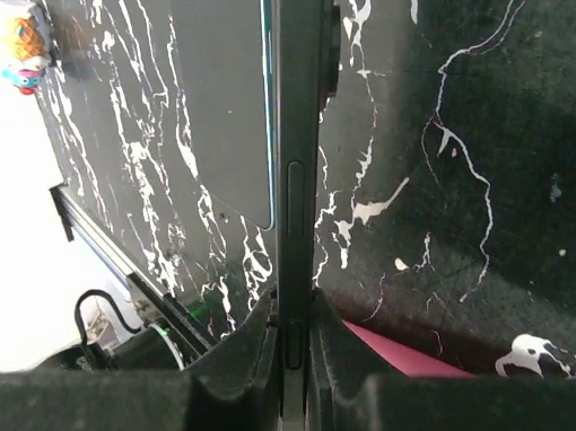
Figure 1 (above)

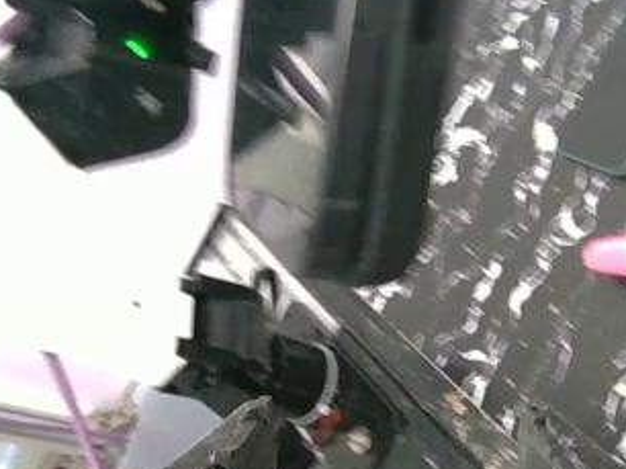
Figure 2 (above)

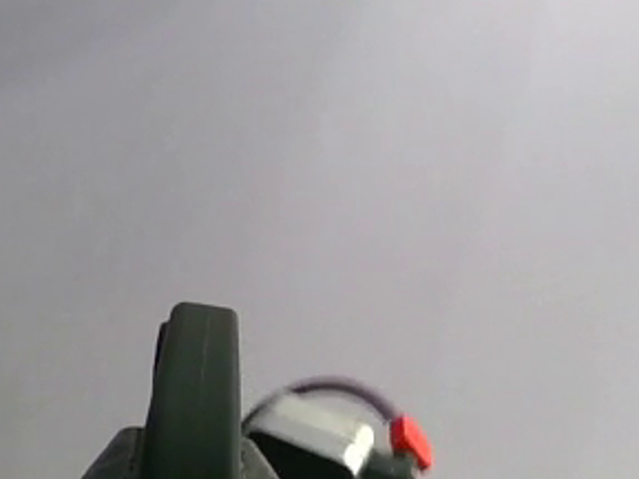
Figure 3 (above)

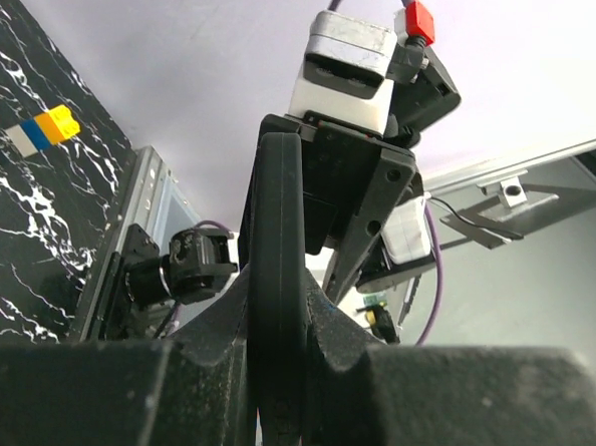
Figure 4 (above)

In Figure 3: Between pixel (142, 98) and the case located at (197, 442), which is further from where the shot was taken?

Probably pixel (142, 98).

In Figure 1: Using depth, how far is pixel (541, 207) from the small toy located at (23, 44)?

Close to 408 millimetres.

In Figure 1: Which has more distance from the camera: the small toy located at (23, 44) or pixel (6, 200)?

It would be pixel (6, 200).

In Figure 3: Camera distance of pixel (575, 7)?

It's roughly 688 millimetres from the lens.

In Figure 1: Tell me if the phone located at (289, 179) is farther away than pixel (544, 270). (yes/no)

no

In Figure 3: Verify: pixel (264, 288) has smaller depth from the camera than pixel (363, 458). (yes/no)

no

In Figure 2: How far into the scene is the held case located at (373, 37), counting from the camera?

Its depth is about 124 millimetres.

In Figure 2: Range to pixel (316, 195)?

It's about 131 millimetres away.

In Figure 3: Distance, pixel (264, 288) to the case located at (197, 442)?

Around 566 millimetres, point to point.

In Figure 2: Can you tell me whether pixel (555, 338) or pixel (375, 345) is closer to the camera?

I'd say pixel (555, 338).

